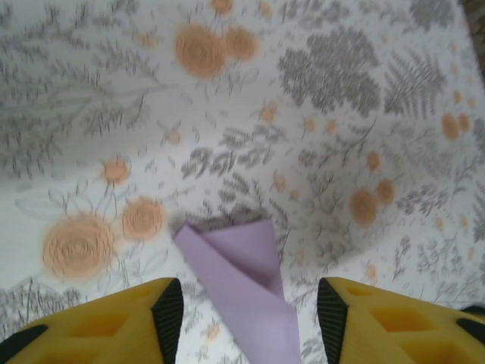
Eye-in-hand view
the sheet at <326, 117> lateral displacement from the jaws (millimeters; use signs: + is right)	80
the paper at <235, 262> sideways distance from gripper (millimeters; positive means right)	-10
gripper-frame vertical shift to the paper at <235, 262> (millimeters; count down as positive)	82
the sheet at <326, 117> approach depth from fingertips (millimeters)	230
